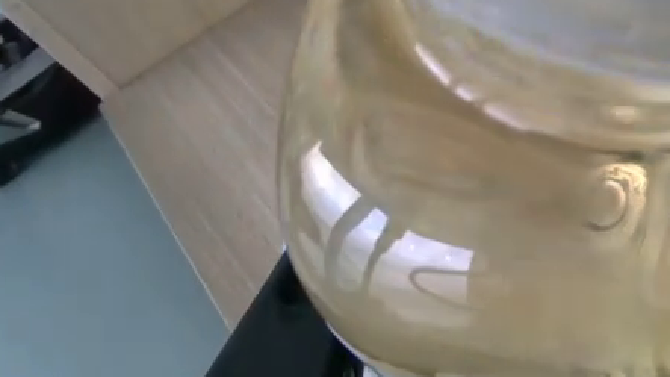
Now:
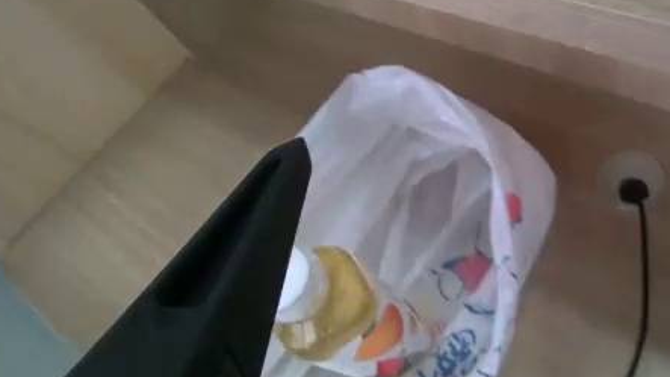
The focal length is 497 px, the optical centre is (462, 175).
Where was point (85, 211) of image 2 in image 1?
[201, 73]
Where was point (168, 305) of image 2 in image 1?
on the gripper
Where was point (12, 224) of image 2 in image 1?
[125, 71]
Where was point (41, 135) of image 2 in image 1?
out of view
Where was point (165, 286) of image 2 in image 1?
on the gripper
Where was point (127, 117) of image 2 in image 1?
out of view
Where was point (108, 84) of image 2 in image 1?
out of view
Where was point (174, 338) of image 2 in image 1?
on the gripper
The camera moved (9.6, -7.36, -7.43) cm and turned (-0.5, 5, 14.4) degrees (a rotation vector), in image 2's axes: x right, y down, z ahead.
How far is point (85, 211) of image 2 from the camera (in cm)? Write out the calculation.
In image 1: (201, 73)
Lens distortion: small
With the camera's turn undone = (201, 73) rotated by (0.5, -5, -14.4) degrees = (124, 140)
Parallax in y = 140 - 211 = -71 px
Pixels from centre = 140 - 175 = -35 px
Depth = (focal length · move down - pixels from centre · move ahead) / parallax = (497 · (-7.36) - (-35) · (-7.43)) / (-71) = (-3657.92 - 260.05) / (-71) = -3917.97 / (-71) = 55.2 cm
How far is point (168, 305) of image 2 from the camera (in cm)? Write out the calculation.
In image 1: it moves with the camera, so can't triangulate
Estimated depth ≈ 7.7 cm
